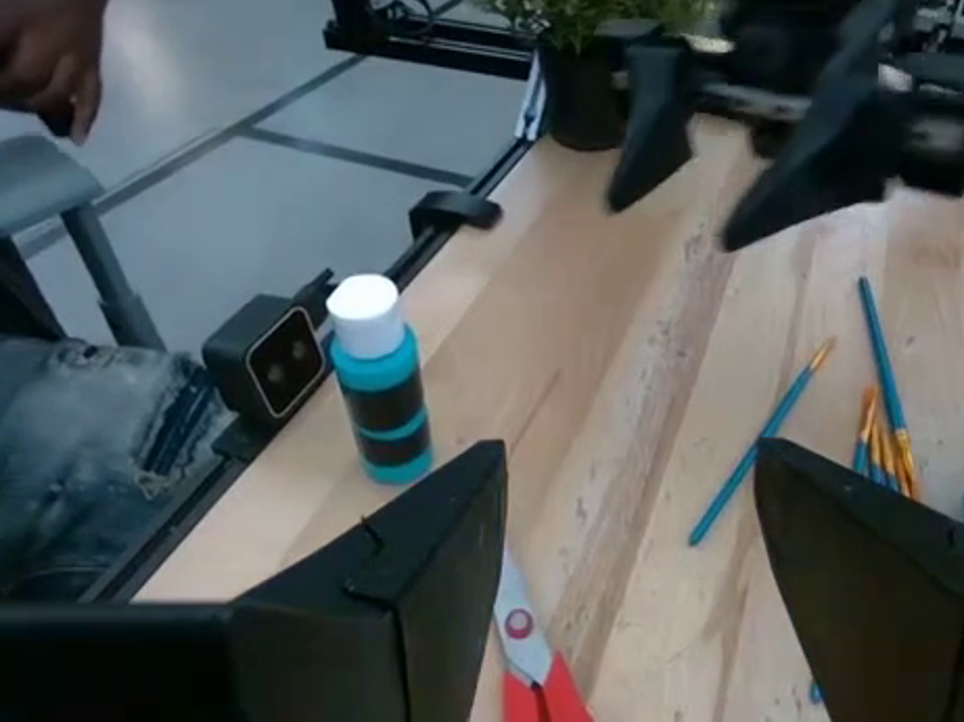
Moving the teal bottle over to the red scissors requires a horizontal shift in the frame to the right.
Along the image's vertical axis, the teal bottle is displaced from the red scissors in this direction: up.
